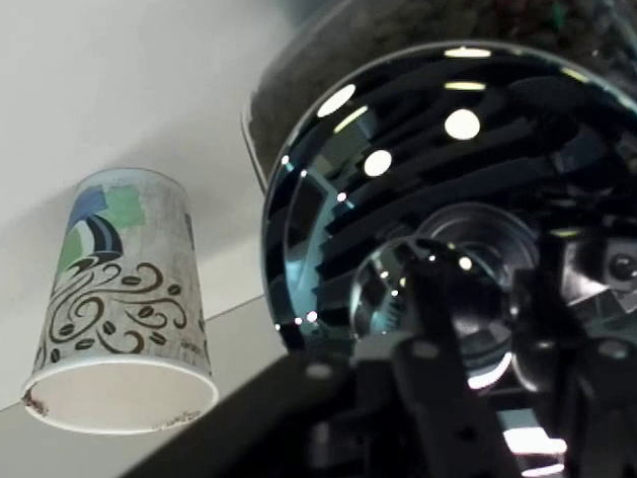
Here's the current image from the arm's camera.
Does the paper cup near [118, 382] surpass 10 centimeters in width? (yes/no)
No.
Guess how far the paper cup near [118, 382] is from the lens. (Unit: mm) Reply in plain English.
Measured from the camera, the paper cup near [118, 382] is 369 millimeters away.
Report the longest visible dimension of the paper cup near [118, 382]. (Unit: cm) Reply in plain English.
The longest visible dimension of the paper cup near [118, 382] is 13.1 centimeters.
